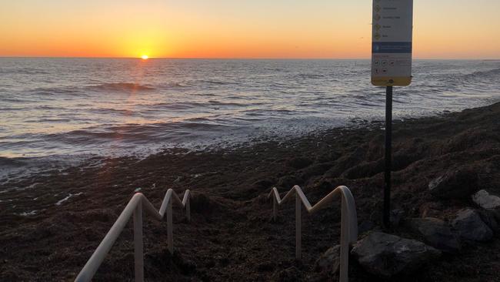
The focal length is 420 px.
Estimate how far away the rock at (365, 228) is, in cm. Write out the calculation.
Opposite edges: (358, 230), (373, 223)
True size ≈ 19.1 cm
Size in pixels = √((373 - 358)² + (230 - 223)²) = 17 px
Distance = focal length × true size / size in pixels = 420 × 19.1 / 17 = 471.9 cm
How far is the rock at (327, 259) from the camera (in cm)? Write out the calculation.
Opposite edges: (333, 246), (333, 274)
True size ≈ 25.6 cm
Size in pixels = 274 - 246 = 28 px
Distance = focal length × true size / size in pixels = 420 × 25.6 / 28 = 384.0 cm
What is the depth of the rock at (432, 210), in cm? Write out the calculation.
Opposite edges: (418, 210), (442, 209)
True size ≈ 27.3 cm
Size in pixels = √((442 - 418)² + (210 - 209)²) = 24 px
Distance = focal length × true size / size in pixels = 420 × 27.3 / 24 = 477.8 cm
